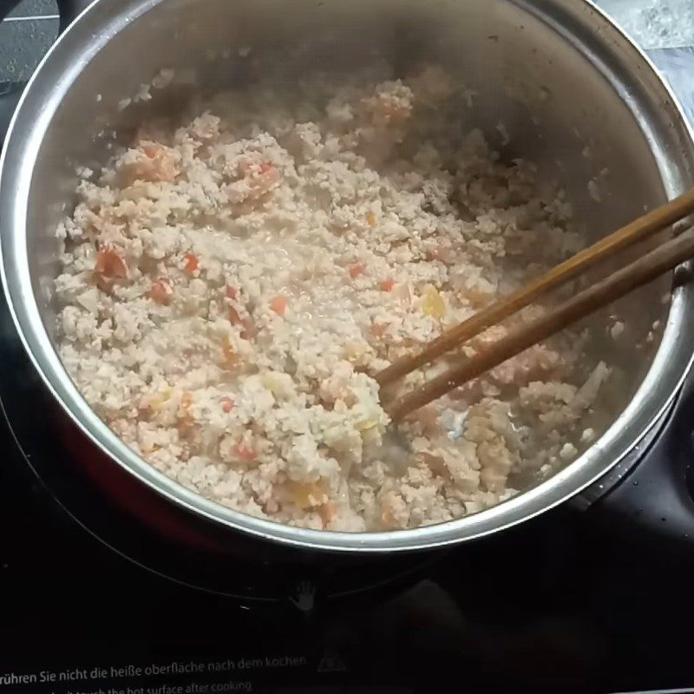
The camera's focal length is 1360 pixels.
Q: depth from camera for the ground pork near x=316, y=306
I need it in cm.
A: 45.9 cm.
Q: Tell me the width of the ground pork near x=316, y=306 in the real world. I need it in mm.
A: 185 mm.
